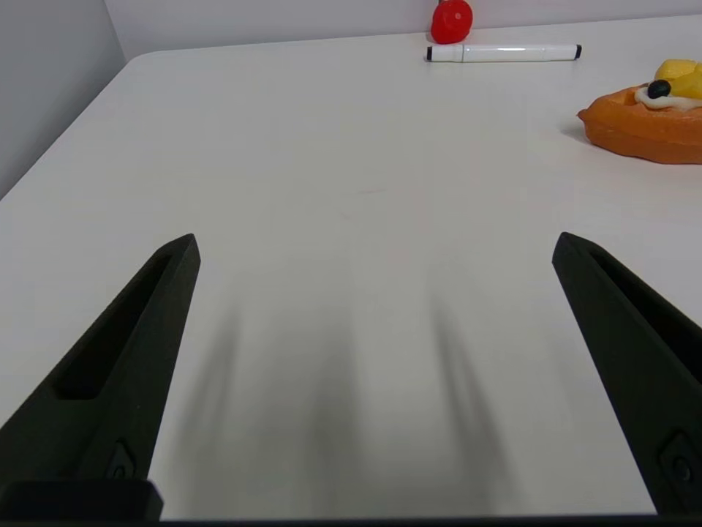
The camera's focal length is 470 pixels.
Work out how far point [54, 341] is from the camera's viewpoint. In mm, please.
It's roughly 239mm from the lens.
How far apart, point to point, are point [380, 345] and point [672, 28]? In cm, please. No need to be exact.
About 56cm.
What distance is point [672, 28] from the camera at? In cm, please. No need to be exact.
Maybe 53cm.
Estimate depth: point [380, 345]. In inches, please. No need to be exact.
About 9in.
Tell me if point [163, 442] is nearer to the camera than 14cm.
Nope.
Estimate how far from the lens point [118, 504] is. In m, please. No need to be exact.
Approximately 0.06m.
